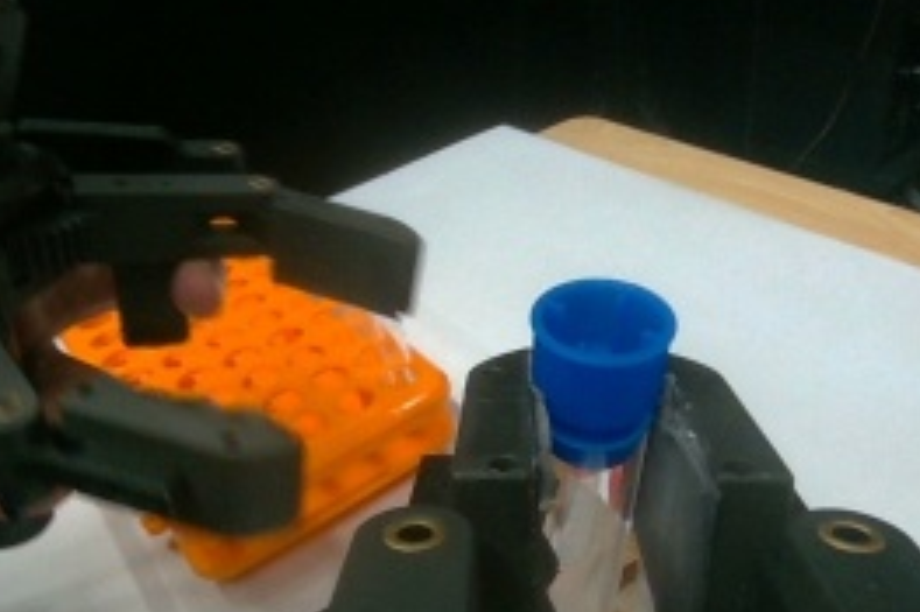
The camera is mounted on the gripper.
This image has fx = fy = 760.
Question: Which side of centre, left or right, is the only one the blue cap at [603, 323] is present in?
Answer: Right

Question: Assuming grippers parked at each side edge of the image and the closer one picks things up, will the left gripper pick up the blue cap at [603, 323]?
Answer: No

